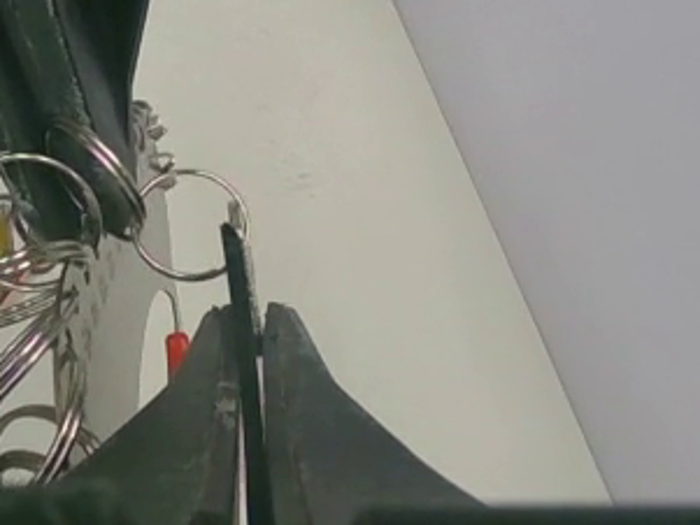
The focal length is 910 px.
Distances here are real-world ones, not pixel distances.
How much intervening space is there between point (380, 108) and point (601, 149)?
0.688ft

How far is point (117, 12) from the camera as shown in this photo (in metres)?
0.17

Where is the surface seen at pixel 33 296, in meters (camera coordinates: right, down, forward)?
(-0.052, 0.006, 0.146)

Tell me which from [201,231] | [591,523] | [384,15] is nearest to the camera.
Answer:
[591,523]

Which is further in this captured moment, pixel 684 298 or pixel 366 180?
pixel 366 180

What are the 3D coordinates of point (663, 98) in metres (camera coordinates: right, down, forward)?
(0.261, -0.138, 0.779)

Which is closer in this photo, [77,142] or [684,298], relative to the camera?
[77,142]

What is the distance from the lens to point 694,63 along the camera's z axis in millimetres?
759

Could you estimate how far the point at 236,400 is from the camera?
0.10 metres

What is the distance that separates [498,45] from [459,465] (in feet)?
1.39

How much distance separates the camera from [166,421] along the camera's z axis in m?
0.10

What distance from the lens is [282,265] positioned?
69.3 centimetres

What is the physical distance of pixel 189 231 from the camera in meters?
0.65

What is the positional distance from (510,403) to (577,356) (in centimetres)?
9.4

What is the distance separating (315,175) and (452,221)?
16.1cm

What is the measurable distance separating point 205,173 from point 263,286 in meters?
0.09

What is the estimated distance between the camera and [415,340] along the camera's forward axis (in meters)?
0.75

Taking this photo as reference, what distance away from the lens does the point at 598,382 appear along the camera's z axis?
32.36 inches

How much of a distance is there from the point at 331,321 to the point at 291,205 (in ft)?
0.34

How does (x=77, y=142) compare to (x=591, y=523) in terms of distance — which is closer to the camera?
(x=591, y=523)

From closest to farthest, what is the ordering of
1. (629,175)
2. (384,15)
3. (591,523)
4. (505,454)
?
(591,523) → (505,454) → (629,175) → (384,15)

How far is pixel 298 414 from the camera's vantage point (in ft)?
0.33

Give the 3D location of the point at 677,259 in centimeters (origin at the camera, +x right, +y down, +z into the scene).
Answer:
(26.7, -0.4, 77.1)
